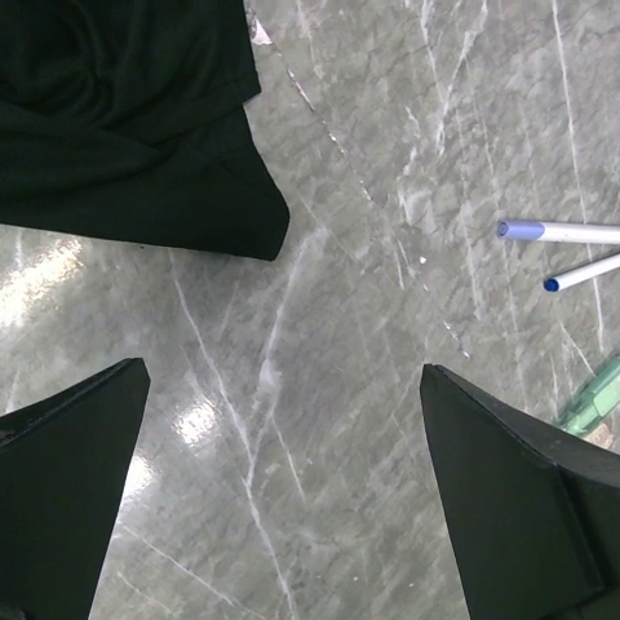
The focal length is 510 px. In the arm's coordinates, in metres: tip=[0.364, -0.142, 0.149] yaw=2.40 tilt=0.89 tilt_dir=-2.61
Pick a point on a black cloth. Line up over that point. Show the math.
Black cloth: at (79, 116)
Where the gripper would land: (209, 334)
Error right in the picture: about -0.064 m
Error up in the picture: about 0.098 m
Picture right, in the arm's axes = (cos(yaw), sin(yaw)) = (cos(2.40), sin(2.40)) = (-0.737, 0.675)
Picture up, in the arm's axes = (-sin(yaw), cos(yaw)) = (-0.675, -0.737)
Move = error right * picture right + error up * picture up = -0.064 * (-0.737, 0.675) + 0.098 * (-0.675, -0.737) = (-0.019, -0.115) m
New position = tip + move = (0.364, -0.142) + (-0.019, -0.115) = (0.345, -0.257) m
Distance to move = sqrt((-0.019)^2 + (-0.115)^2) = 0.117 m
Lined up before moving (within 0.02 m)? 0.117 >= 0.02, so no
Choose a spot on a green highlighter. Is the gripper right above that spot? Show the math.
Green highlighter: at (616, 380)
Where the gripper would land: (209, 334)
Error right in the picture: about 0.298 m
Error up in the picture: about -0.038 m
Picture right, in the arm's axes = (cos(yaw), sin(yaw)) = (cos(2.40), sin(2.40)) = (-0.737, 0.675)
Picture up, in the arm's axes = (-sin(yaw), cos(yaw)) = (-0.675, -0.737)
Move = error right * picture right + error up * picture up = 0.298 * (-0.737, 0.675) + (-0.038) * (-0.675, -0.737) = (-0.194, 0.229) m
New position = tip + move = (0.364, -0.142) + (-0.194, 0.229) = (0.170, 0.087) m
Distance to move = sqrt((-0.194)^2 + 0.229^2) = 0.300 m
Lined up (within 0.02 m)? 0.300 >= 0.02, so no
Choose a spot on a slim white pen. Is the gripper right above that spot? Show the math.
Slim white pen: at (509, 229)
Where the gripper would land: (209, 334)
Error right in the picture: about 0.192 m
Error up in the picture: about 0.067 m
Picture right, in the arm's axes = (cos(yaw), sin(yaw)) = (cos(2.40), sin(2.40)) = (-0.737, 0.675)
Picture up, in the arm's axes = (-sin(yaw), cos(yaw)) = (-0.675, -0.737)
Move = error right * picture right + error up * picture up = 0.192 * (-0.737, 0.675) + 0.067 * (-0.675, -0.737) = (-0.187, 0.080) m
New position = tip + move = (0.364, -0.142) + (-0.187, 0.080) = (0.177, -0.062) m
Distance to move = sqrt((-0.187)^2 + 0.080^2) = 0.203 m
Lined up (within 0.02 m)? 0.203 >= 0.02, so no
